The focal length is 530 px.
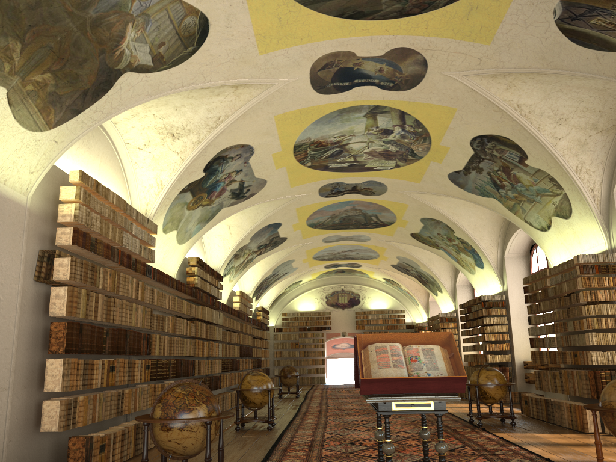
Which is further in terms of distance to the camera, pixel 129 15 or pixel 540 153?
pixel 540 153

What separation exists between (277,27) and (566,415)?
1036 centimetres

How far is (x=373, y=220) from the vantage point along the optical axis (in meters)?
22.9

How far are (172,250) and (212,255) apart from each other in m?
5.39

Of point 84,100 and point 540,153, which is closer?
point 84,100

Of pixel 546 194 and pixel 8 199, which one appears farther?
pixel 546 194

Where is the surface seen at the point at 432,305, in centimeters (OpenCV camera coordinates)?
(819, 424, 3519)

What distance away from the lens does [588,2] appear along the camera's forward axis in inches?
317

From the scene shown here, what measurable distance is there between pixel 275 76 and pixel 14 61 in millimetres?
5117

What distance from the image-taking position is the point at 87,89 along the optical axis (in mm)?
8174

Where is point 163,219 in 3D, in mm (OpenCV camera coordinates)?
(-3636, -548, 13403)

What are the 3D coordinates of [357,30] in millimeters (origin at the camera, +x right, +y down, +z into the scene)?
(892, -3845, 9705)

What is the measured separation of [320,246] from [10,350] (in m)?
20.7

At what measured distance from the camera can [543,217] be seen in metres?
14.6

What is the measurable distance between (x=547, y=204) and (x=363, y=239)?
13.2m

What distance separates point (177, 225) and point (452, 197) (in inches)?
349

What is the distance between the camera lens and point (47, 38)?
6947 mm

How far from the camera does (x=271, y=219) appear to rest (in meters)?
20.1

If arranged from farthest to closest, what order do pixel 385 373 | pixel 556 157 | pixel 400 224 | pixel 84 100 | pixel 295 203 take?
pixel 400 224, pixel 295 203, pixel 556 157, pixel 84 100, pixel 385 373

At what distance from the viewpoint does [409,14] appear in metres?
9.25

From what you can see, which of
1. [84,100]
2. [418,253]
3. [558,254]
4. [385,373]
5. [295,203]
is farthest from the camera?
[418,253]

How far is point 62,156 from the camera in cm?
945

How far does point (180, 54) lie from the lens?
894cm
